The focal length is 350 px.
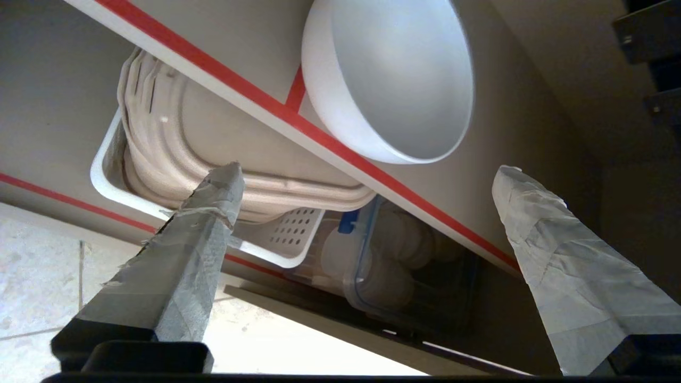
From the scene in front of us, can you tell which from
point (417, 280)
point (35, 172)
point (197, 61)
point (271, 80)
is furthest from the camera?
point (417, 280)

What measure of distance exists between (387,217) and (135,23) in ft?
1.40

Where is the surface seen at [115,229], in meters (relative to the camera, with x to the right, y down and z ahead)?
(-0.310, 0.045, 0.470)

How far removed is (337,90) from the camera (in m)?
0.15

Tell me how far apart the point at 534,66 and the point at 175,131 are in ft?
1.37

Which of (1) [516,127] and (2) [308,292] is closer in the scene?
(1) [516,127]

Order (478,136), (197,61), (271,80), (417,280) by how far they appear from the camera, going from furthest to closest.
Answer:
(417,280) → (478,136) → (271,80) → (197,61)

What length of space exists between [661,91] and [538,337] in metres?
0.39

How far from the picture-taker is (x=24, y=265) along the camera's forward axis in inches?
18.91

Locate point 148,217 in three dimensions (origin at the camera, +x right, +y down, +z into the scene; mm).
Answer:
(-281, 29, 500)

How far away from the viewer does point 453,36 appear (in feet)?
0.69

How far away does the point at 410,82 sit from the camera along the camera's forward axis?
0.734 ft

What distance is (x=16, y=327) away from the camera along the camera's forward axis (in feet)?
1.55

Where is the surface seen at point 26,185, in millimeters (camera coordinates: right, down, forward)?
(-395, -15, 428)

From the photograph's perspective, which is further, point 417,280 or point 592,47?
point 417,280

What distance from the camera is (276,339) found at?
71.7 centimetres

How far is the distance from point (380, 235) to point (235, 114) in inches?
12.02

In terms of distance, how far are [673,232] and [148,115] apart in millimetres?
680

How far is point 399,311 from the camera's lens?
0.54 meters

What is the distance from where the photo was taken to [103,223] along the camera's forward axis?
1.530 ft

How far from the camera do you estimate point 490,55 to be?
1.159 feet

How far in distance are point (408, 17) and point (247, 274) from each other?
486 mm

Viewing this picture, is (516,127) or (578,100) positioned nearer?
(516,127)
